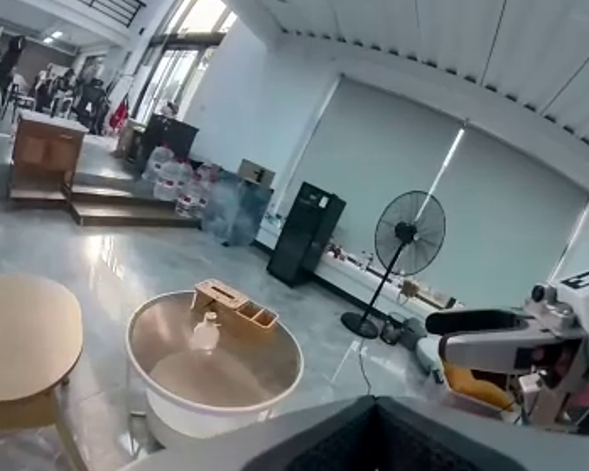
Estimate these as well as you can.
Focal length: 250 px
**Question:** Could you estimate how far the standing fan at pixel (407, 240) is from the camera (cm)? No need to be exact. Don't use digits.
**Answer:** Two hundred seventeen centimetres.

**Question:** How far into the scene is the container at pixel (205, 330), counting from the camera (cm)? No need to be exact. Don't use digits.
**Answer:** Eighty-one centimetres.

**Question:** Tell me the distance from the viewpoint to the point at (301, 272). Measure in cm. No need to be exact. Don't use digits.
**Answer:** Two hundred eighty-five centimetres.

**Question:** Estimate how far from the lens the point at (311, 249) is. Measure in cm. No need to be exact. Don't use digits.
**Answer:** Two hundred seventy-five centimetres.

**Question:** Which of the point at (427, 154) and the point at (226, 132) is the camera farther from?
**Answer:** The point at (226, 132).

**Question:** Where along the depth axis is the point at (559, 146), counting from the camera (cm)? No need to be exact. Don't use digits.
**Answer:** One hundred seventy-five centimetres.

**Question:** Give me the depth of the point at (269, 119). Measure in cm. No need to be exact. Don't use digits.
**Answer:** Three hundred sixty-six centimetres.

